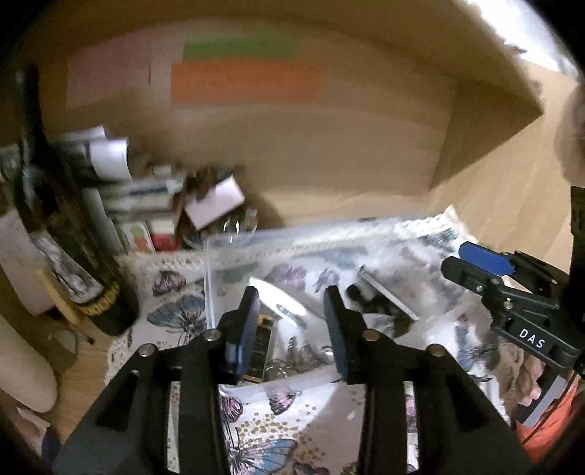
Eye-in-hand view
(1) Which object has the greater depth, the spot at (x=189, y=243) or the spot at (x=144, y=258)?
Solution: the spot at (x=189, y=243)
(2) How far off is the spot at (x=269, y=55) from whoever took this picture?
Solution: 22.5 cm
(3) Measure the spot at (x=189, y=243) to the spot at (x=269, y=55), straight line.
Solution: 27.0 cm
